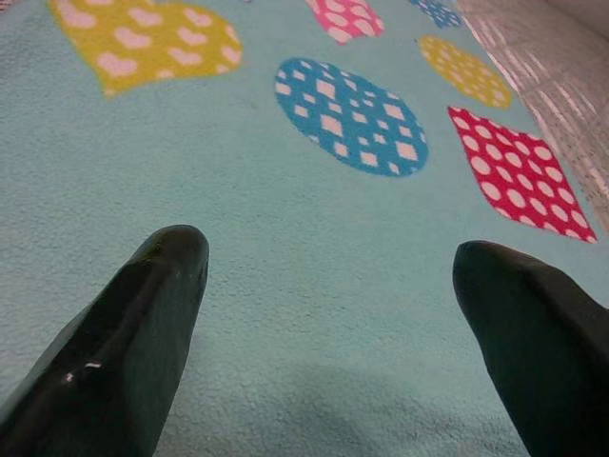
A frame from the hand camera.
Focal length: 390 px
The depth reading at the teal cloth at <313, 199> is 21.3 centimetres.
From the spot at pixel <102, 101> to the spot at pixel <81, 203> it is 6.6 centimetres.
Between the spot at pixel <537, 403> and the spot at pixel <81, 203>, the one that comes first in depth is the spot at pixel <537, 403>.
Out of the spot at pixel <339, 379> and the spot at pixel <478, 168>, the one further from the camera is the spot at pixel <478, 168>.
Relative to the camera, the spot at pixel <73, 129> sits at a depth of 17.2 centimetres.
